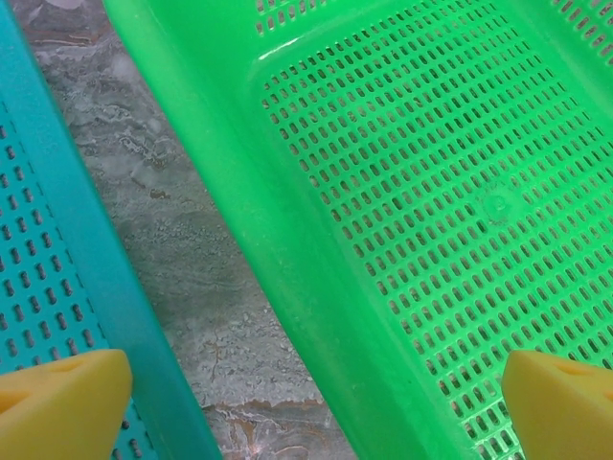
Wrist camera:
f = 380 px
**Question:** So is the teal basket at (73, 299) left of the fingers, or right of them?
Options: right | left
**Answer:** left

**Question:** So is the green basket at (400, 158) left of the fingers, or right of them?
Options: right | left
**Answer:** right

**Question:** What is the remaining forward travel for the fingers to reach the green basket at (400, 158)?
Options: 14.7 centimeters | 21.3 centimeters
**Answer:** 14.7 centimeters

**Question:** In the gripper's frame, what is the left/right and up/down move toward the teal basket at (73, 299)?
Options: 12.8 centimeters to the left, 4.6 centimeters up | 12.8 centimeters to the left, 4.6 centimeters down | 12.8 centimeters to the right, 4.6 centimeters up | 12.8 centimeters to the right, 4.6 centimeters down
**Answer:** 12.8 centimeters to the left, 4.6 centimeters down

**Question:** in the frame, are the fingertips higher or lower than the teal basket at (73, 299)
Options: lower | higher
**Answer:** lower

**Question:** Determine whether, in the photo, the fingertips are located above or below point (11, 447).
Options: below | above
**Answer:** above

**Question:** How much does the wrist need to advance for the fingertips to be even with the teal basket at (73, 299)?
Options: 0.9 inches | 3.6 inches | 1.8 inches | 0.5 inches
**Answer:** 3.6 inches

